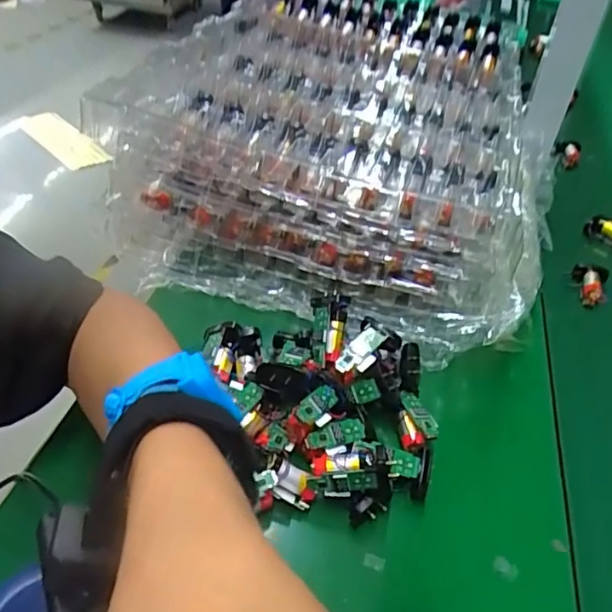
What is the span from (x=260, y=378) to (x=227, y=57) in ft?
1.199

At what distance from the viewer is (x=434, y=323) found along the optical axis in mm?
444

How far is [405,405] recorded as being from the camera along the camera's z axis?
0.406 meters

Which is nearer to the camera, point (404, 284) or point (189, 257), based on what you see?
point (404, 284)

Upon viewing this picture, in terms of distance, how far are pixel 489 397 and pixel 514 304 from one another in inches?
4.67

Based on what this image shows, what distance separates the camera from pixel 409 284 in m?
0.453

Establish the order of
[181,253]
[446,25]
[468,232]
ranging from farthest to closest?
1. [446,25]
2. [181,253]
3. [468,232]

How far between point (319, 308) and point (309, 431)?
0.303 feet

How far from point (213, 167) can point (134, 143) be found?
62mm

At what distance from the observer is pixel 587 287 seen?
569 millimetres

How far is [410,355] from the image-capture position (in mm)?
414

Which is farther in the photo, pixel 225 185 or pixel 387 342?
pixel 225 185

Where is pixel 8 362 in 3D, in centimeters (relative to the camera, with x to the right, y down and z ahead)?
(-15.2, 2.9, 29.1)

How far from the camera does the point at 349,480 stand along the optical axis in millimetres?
334

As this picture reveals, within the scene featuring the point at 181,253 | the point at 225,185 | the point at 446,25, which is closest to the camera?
the point at 225,185

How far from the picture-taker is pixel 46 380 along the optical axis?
313 millimetres

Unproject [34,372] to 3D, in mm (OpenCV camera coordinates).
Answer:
(-144, 35, 302)

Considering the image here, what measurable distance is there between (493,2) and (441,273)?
148.5cm

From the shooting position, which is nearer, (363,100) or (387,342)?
(387,342)

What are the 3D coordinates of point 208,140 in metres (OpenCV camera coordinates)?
(-0.069, -0.116, 0.417)

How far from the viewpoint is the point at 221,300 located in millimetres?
495

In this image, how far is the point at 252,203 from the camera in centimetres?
46.0
